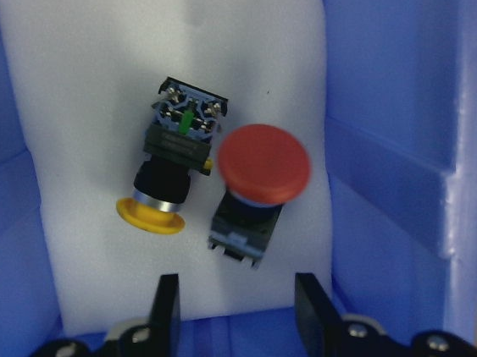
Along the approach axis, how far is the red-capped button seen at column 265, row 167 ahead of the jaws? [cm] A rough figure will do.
3 cm

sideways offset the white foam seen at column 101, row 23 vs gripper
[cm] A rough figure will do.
left by 7 cm

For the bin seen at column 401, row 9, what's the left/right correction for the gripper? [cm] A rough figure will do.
right by 6 cm

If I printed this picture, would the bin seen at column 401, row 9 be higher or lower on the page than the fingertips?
higher

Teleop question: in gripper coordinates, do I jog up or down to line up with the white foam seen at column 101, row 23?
up

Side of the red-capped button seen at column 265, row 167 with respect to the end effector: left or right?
right

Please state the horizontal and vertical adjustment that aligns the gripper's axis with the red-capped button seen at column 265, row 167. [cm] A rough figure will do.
right by 2 cm, then up by 5 cm

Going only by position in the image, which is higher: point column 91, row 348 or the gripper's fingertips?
the gripper's fingertips

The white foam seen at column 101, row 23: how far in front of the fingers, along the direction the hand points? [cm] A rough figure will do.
7 cm

